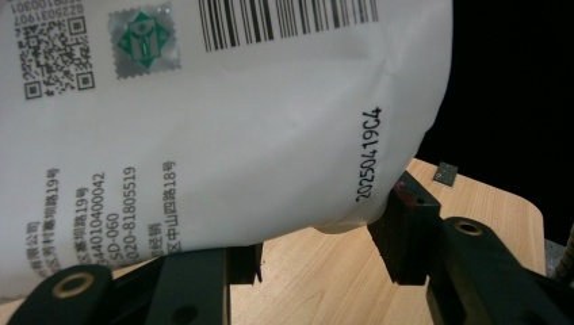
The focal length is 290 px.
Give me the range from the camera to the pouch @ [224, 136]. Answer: 5.9 cm
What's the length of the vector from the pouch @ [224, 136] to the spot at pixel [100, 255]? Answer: 3.6 cm
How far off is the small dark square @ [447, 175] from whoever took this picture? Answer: 33.2 cm
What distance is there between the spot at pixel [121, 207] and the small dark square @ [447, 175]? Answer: 34.8 cm
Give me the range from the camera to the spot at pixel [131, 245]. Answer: 6.0 cm
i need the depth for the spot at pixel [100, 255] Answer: 6.0 cm
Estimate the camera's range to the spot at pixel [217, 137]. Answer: 5.9 cm
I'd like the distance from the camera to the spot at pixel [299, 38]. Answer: 5.7 cm
